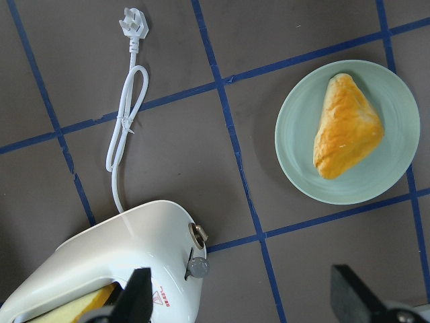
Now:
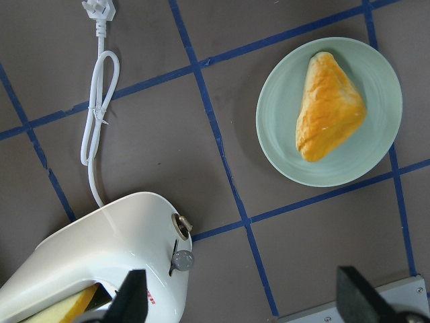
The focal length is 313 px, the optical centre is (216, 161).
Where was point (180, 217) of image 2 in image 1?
[196, 226]
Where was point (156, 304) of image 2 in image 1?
[171, 307]
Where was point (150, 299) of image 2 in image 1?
[164, 301]
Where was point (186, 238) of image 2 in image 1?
[201, 247]
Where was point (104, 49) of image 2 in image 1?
[135, 64]
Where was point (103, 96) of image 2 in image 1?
[131, 107]
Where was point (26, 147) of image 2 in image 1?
[56, 151]
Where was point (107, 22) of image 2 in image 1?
[140, 39]
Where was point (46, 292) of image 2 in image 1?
[66, 288]
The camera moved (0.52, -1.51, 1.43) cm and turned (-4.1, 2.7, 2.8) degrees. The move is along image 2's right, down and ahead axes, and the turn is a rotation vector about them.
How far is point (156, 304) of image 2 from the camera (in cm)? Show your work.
Match in image 1: (171, 307)
Lens distortion: small
Corrected for the turn = (171, 307) rotated by (4.1, -2.7, -2.8) degrees = (164, 284)
Parallax in y = 284 - 304 = -20 px
Pixels from centre = 284 - 161 = 123 px
Depth = (focal length * move down - pixels from centre * move ahead) / parallax = (313 * (-1.51) - 123 * 1.43) / (-20) = (-472.63 - 175.89) / (-20) = -648.52 / (-20) = 32.4 cm
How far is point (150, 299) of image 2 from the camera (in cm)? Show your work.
Match in image 1: (164, 301)
Lens distortion: small
Corrected for the turn = (164, 301) rotated by (4.1, -2.7, -2.8) degrees = (157, 279)
Parallax in y = 279 - 299 = -20 px
Pixels from centre = 279 - 161 = 118 px
Depth = (focal length * move down - pixels from centre * move ahead) / parallax = (313 * (-1.51) - 118 * 1.43) / (-20) = (-472.63 - 168.74) / (-20) = -641.37 / (-20) = 32.1 cm
